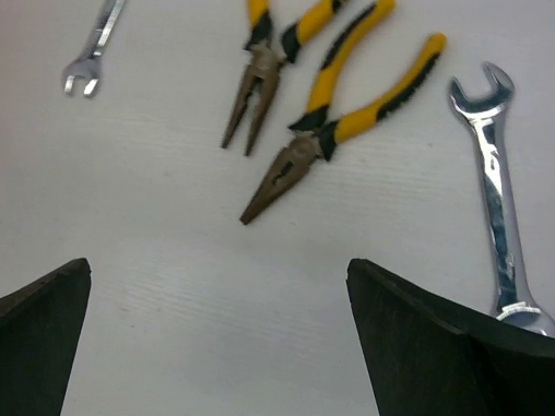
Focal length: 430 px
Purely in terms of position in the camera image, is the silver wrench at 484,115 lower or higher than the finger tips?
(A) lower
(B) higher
(B) higher
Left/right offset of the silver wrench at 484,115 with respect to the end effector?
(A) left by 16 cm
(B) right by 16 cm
(B) right by 16 cm
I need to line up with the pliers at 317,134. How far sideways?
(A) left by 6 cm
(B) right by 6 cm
(B) right by 6 cm
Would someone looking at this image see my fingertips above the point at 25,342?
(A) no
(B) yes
(B) yes
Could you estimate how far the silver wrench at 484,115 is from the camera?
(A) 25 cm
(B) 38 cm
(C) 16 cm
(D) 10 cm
(A) 25 cm
